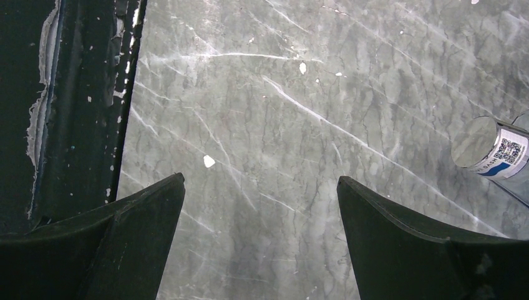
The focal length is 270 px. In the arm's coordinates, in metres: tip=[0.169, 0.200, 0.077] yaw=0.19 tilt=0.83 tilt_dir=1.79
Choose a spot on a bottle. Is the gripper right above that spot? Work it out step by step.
Bottle: at (491, 142)
Spot straight below the gripper: (265, 168)
Gap right in the picture ≈ 0.129 m
Gap up in the picture ≈ 0.023 m
Picture right, in the arm's axes = (cos(yaw), sin(yaw)) = (cos(0.19), sin(0.19)) = (0.982, 0.189)
Picture up, in the arm's axes = (-sin(yaw), cos(yaw)) = (-0.189, 0.982)
Move = gap right × picture right + gap up × picture up = 0.129 × (0.982, 0.189) + 0.023 × (-0.189, 0.982) = (0.122, 0.047) m
Target = tip + move = (0.169, 0.200) + (0.122, 0.047) = (0.291, 0.247) m
Length of the move = √(0.122² + 0.047²) = 0.131 m
Lined up (within 0.02 m)? 0.131 ≥ 0.02, so no
